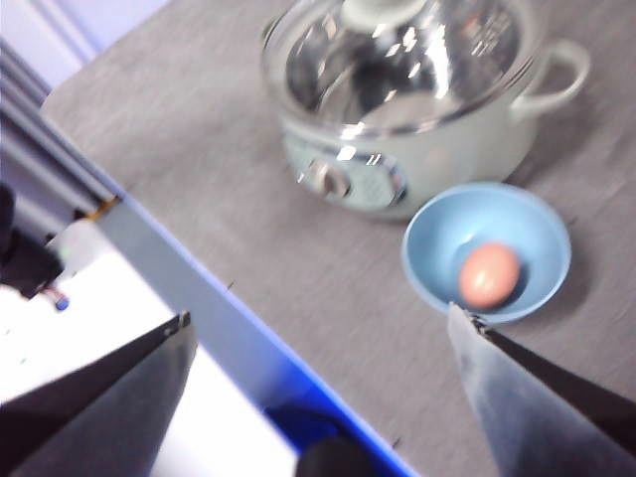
Operator: Let me know whether the egg exceeds 2.1 in in width.
Robot: No.
Operator: Along the viewing direction, how far away is the egg (inches)? Round it.
Robot: From where the picture was taken, the egg is about 14 in away.
